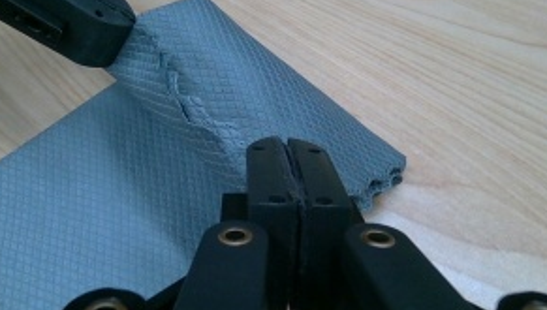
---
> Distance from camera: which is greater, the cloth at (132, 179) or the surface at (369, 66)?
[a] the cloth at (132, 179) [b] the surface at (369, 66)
b
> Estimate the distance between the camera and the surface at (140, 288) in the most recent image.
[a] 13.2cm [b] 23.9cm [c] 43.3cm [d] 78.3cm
a
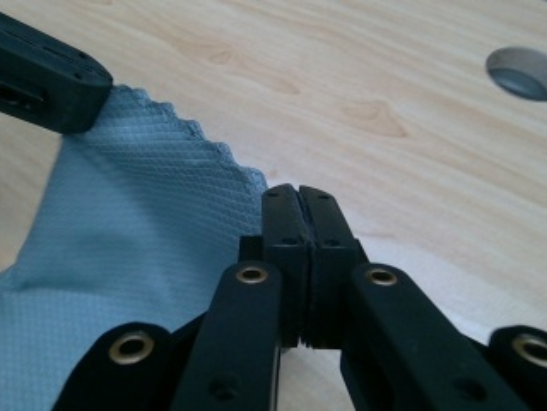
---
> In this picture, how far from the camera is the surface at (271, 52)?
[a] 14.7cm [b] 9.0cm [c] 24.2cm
c
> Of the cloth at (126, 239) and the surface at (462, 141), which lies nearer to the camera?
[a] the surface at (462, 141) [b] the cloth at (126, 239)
b
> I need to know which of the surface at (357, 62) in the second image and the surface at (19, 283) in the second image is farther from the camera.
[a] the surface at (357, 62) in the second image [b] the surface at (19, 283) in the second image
a
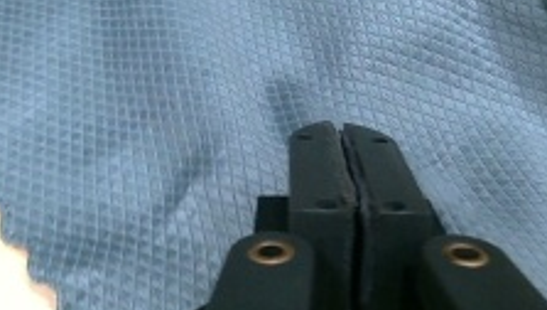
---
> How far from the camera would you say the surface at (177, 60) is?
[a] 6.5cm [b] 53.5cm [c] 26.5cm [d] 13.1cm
d
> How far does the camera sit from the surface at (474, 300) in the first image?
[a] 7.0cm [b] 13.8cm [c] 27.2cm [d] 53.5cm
b
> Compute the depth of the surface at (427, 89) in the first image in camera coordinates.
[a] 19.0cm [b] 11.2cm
a
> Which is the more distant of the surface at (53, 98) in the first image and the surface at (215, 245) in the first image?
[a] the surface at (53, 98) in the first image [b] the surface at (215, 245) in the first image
a
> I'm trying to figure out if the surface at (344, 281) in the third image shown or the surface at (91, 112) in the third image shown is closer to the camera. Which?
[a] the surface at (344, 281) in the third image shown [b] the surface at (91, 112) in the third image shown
a
